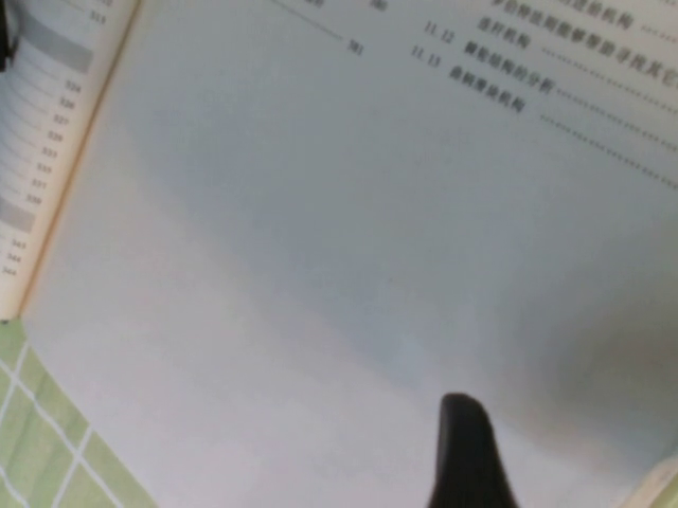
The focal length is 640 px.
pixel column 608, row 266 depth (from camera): 5 inches
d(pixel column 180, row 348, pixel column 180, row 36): 3 inches
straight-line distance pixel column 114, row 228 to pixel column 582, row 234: 5 inches
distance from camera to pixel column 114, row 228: 8 inches
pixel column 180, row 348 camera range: 7 inches
